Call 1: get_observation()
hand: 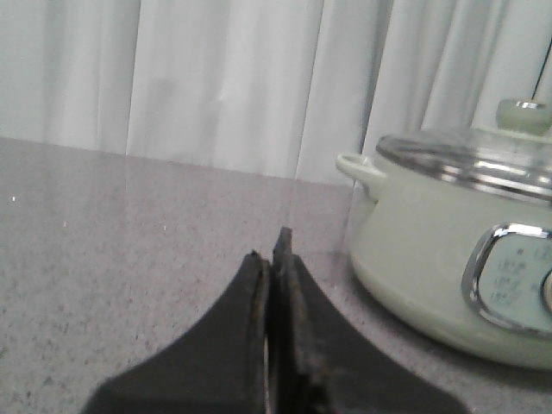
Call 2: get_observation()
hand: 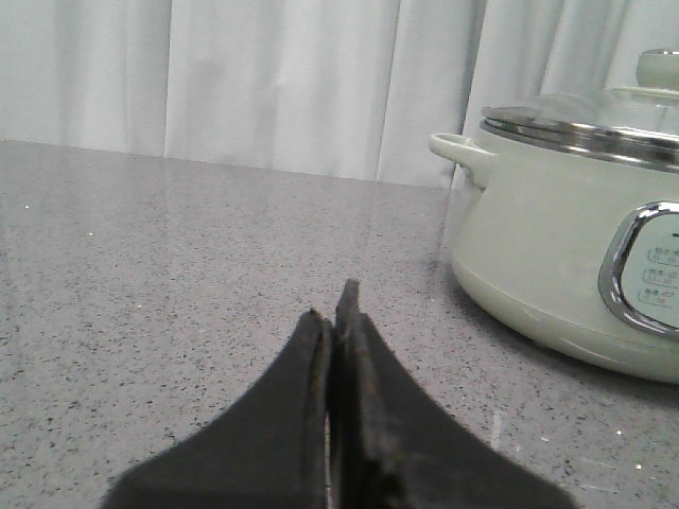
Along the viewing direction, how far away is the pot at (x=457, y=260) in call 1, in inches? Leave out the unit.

12.2

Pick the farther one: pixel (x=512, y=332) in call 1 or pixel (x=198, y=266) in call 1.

pixel (x=198, y=266) in call 1

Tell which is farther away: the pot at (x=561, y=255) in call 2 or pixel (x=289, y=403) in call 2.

pot at (x=561, y=255) in call 2

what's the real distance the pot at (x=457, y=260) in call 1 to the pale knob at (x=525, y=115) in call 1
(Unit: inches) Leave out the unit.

5.9

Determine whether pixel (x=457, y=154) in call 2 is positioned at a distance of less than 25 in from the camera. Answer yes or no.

yes

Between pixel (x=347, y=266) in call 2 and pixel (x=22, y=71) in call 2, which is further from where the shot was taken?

pixel (x=22, y=71) in call 2

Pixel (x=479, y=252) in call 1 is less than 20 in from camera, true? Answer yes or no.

yes

